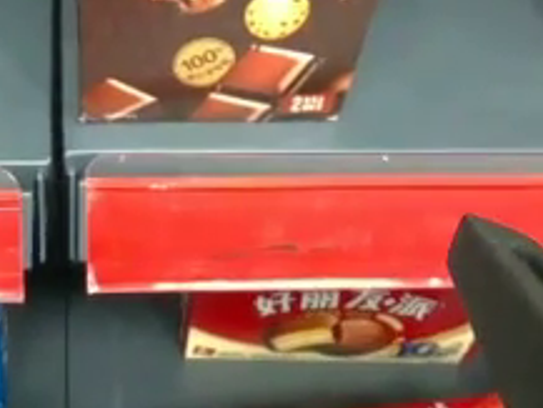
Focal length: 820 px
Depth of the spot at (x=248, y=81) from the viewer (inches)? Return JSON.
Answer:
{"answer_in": 11.1}
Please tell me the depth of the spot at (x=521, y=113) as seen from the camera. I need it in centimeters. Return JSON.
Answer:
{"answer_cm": 31.7}
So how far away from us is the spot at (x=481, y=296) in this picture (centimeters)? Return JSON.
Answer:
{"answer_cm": 12.7}
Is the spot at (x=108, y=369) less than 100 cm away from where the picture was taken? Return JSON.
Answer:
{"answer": true}
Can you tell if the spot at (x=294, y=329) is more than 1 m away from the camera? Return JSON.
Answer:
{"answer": false}
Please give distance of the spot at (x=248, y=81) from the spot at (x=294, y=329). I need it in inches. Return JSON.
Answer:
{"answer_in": 16.7}
